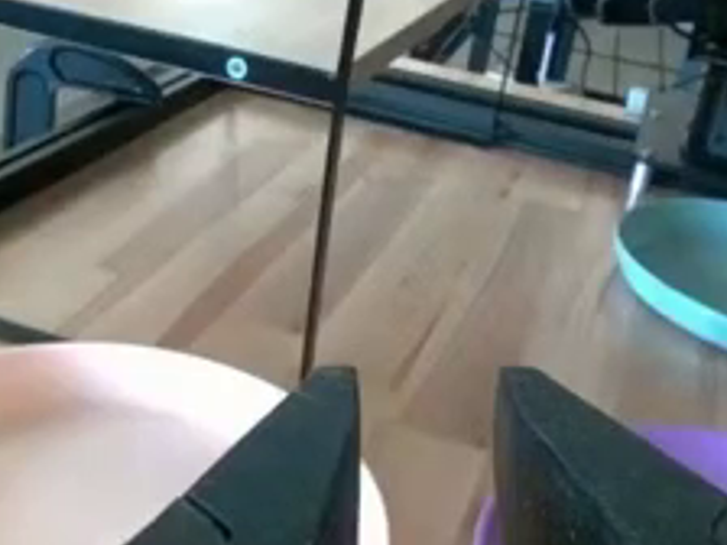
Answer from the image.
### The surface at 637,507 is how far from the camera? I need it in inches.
about 2.9 in

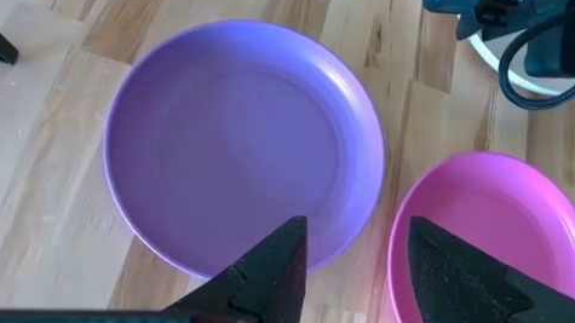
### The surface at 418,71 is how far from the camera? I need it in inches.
about 14.2 in

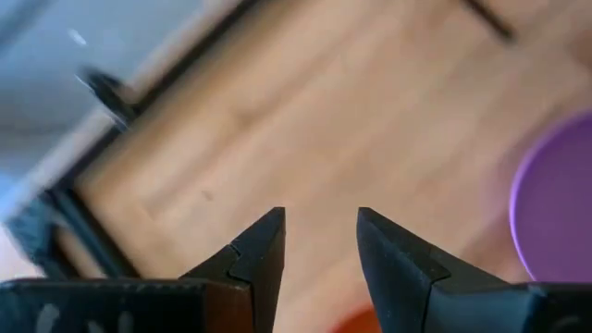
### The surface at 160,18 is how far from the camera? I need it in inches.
about 13.5 in

